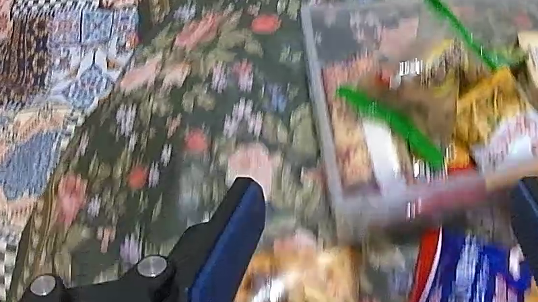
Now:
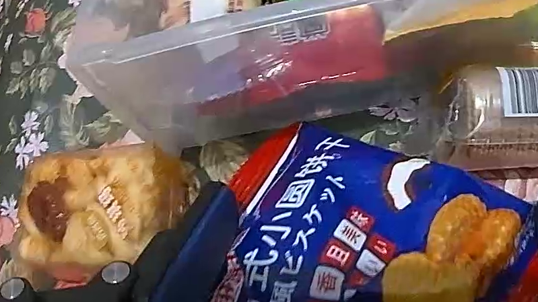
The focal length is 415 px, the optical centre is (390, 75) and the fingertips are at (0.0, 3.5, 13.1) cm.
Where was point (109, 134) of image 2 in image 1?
[281, 233]
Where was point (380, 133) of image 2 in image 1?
[473, 231]
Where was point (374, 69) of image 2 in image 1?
[478, 200]
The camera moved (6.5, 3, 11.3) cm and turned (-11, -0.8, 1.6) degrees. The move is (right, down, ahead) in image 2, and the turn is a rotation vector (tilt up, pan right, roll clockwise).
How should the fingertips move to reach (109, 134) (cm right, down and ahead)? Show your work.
In image 1: (281, 233)
Lens distortion: too large to triangulate
Depth ≈ 16.0 cm
Right of the camera ≈ -13.1 cm
Down from the camera ≈ 2.7 cm
From the fingertips = (right, down, depth) − fingertips = (-13.1, 2.7, 16.0) − (0.0, 3.5, 13.1) = (-13.1, -0.8, 2.9) cm
Between the fingers? no
